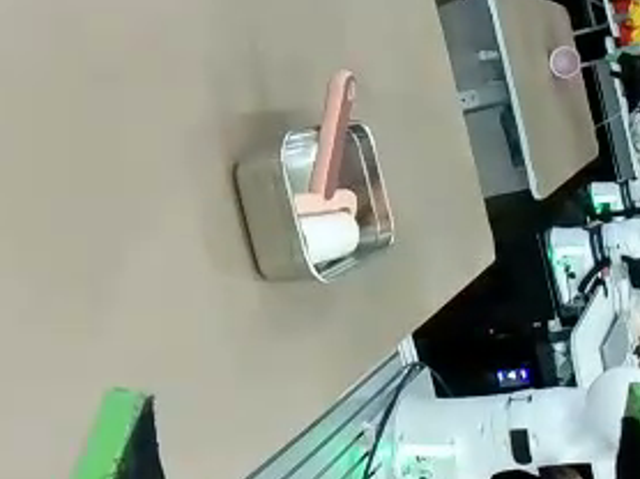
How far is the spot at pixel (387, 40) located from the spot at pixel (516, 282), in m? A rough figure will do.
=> 1.31 metres
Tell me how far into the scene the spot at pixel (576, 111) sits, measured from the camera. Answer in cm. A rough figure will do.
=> 270 centimetres
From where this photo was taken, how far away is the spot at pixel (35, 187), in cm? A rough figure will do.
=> 49 centimetres
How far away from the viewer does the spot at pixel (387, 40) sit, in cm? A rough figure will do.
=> 103 centimetres
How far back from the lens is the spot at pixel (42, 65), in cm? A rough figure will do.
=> 51 centimetres
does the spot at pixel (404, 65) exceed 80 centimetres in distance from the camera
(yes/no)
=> yes
